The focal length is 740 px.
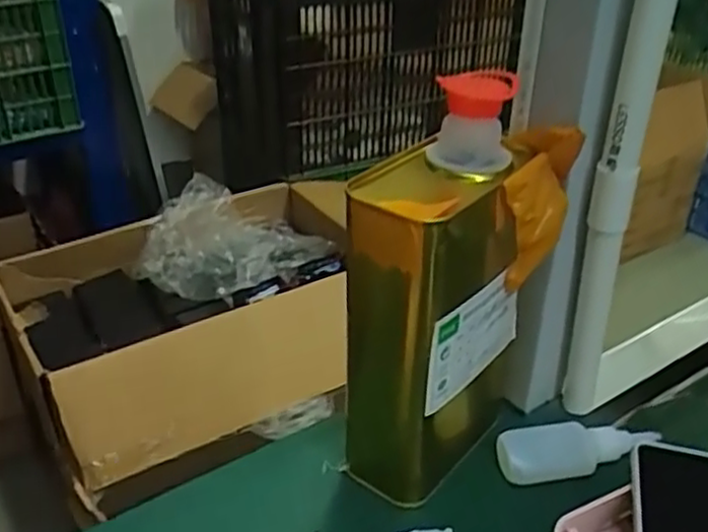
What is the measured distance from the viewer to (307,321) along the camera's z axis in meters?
1.22

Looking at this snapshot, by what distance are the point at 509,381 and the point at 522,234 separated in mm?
143

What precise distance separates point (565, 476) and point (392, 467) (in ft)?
0.36

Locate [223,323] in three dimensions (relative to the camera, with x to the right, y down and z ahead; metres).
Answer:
(-0.208, 0.092, 1.185)

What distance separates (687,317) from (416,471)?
1.332 ft

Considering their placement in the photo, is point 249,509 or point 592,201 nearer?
point 592,201

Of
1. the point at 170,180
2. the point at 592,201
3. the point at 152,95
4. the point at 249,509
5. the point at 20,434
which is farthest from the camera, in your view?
the point at 170,180

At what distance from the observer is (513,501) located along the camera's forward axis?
45.2 cm

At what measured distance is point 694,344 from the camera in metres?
0.71

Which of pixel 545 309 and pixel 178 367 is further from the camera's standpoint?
pixel 178 367

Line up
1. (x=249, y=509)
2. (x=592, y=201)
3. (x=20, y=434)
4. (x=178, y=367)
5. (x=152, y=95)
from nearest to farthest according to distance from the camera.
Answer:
(x=592, y=201)
(x=249, y=509)
(x=178, y=367)
(x=20, y=434)
(x=152, y=95)

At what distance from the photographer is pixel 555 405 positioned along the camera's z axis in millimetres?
517

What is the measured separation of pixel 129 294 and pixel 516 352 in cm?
108.7

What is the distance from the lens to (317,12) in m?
1.25

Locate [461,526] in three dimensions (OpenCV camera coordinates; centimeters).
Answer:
(6.3, 15.4, 43.8)

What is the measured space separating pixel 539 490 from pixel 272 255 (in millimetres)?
922

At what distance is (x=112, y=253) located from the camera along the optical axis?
4.622ft

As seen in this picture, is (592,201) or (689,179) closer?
(592,201)

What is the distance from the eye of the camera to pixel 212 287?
131.6 cm

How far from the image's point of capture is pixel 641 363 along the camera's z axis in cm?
68.5

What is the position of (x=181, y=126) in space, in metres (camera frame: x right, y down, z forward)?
(-0.455, -0.367, 1.948)

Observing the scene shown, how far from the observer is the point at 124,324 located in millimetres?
1463

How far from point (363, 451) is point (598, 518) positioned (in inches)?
5.69
